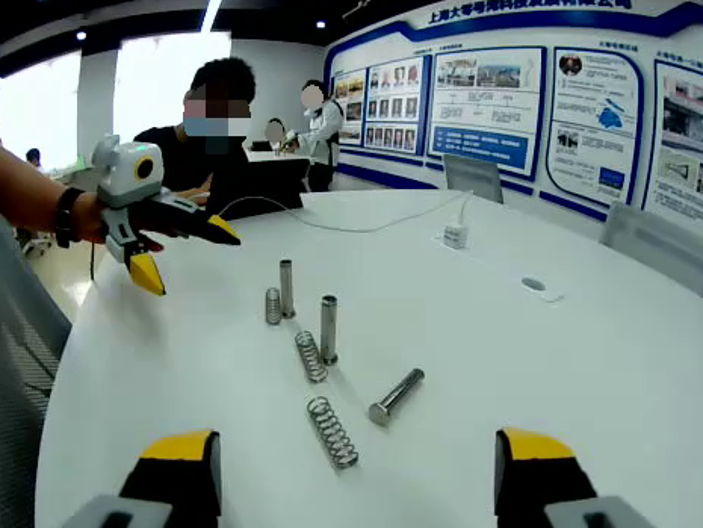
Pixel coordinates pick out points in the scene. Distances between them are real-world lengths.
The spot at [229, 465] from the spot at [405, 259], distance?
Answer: around 38.0 centimetres
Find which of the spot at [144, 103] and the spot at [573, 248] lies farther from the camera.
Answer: the spot at [144, 103]
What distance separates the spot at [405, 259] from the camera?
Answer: around 47.6 centimetres
